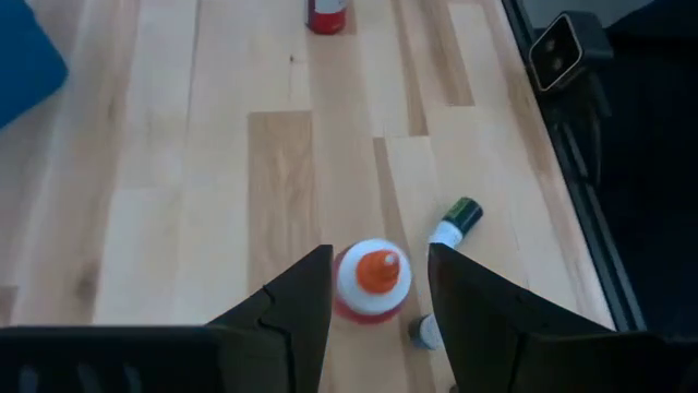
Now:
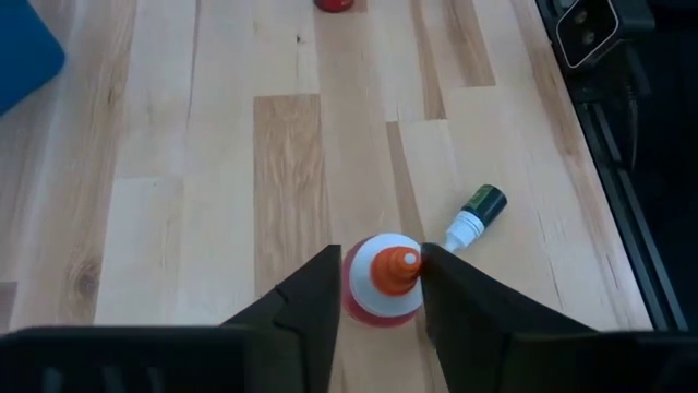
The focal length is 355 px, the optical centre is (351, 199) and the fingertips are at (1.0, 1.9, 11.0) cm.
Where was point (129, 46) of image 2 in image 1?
[130, 61]
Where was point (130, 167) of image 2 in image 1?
[130, 177]
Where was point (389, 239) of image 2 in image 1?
[374, 244]
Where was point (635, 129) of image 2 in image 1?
[598, 148]
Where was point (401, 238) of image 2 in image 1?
[385, 243]
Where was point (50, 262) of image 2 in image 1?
[51, 267]
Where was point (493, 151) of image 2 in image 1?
[471, 166]
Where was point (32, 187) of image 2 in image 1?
[34, 196]
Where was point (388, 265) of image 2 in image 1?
[372, 266]
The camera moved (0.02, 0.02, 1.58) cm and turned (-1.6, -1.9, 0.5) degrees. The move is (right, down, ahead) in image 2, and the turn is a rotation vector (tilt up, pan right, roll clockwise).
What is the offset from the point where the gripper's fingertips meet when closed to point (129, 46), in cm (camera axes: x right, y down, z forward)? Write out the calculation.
Same point in image 1: (130, 61)
Lens distortion: small
Without the rotation = (130, 61) rotated by (1.6, 1.9, -0.5) degrees = (142, 54)
Parallax in x = 142 − 129 = 13 px
Pixels from centre = 142 − 351 = -209 px
Depth = (focal length × move right − pixels from centre × move ahead) / parallax = (355 × 0.02 − (-209) × 1.58) / 13 = (7.1 − (-330.22)) / 13 = 337.32 / 13 = 25.9 cm
Right of the camera ≈ -16.4 cm
Down from the camera ≈ -11.3 cm
Offset = (right, down, depth) − fingertips = (-16.4, -11.3, 25.9) − (1.0, 1.9, 11.0) = (-17.4, -13.2, 14.9) cm
Between the fingers? no
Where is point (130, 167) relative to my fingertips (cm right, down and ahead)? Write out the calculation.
Same point in image 1: (130, 177)
Lens distortion: small
Without the rotation = (130, 177) rotated by (1.6, 1.9, -0.5) degrees = (145, 169)
Parallax in x = 145 − 130 = 15 px
Pixels from centre = 145 − 351 = -206 px
Depth = (focal length × move right − pixels from centre × move ahead) / parallax = (355 × 0.02 − (-206) × 1.58) / 15 = (7.1 − (-325.48)) / 15 = 332.58 / 15 = 22.2 cm
Right of the camera = (x − centre x) × depth / focal length = (130 − 351) × 22.2 / 355 = -13.8 cm
Down from the camera = (y − centre y) × depth / focal length = (167 − 199) × 22.2 / 355 = -2.0 cm
Offset = (right, down, depth) − fingertips = (-13.8, -2.0, 22.2) − (1.0, 1.9, 11.0) = (-14.8, -3.9, 11.2) cm
Between the fingers? no
